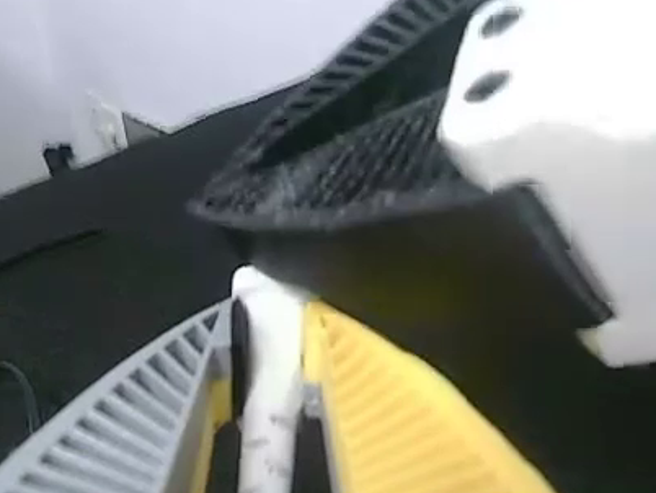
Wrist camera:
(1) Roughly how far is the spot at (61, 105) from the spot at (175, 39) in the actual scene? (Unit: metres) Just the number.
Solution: 0.486
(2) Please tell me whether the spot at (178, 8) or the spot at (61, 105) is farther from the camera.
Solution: spot at (61, 105)
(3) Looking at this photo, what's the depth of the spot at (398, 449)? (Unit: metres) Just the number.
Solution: 0.094
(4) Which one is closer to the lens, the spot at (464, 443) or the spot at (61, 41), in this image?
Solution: spot at (464, 443)
